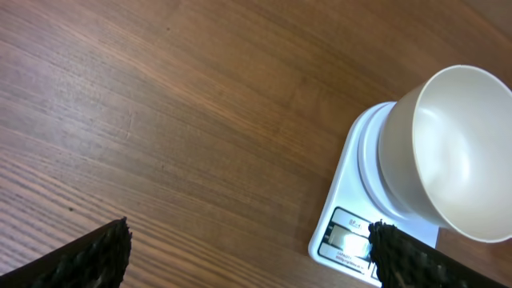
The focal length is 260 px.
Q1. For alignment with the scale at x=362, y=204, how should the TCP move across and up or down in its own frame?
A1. Right 12 cm; down 11 cm.

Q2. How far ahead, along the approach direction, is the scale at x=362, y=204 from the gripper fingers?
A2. Approximately 16 cm.

